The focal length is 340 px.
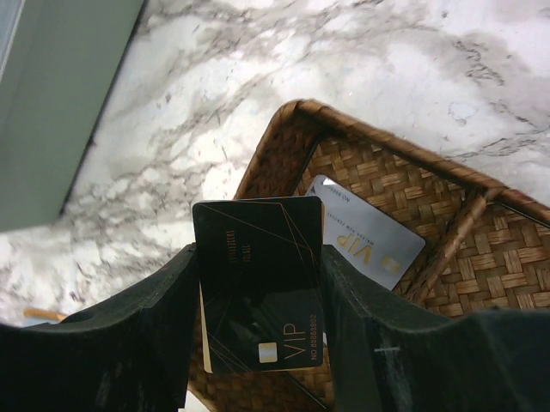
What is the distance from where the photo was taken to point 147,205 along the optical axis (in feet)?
1.062

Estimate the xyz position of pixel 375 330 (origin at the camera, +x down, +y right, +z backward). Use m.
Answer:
(0.025, 0.020, -0.069)

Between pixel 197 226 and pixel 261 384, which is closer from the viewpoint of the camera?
pixel 197 226

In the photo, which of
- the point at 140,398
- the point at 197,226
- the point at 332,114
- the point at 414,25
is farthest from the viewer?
the point at 414,25

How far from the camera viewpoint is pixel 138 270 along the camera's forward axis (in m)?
0.330

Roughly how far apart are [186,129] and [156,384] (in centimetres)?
25.0

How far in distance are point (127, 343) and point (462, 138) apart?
21.8cm

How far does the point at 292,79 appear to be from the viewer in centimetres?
26.0

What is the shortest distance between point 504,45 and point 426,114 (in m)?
0.057

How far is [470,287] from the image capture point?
0.210 m

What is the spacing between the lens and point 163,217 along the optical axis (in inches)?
12.41

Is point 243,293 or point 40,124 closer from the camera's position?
point 243,293

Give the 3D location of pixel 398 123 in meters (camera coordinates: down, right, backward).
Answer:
(-0.058, 0.082, -0.228)

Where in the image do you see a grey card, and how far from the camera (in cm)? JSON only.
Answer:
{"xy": [369, 233], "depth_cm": 23.1}

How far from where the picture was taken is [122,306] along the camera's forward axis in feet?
0.268

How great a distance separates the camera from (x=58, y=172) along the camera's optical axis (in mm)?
338

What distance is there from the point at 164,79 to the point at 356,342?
30.1 cm

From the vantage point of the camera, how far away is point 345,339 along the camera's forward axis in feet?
0.333

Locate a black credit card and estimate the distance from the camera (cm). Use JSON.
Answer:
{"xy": [259, 293], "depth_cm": 14.7}
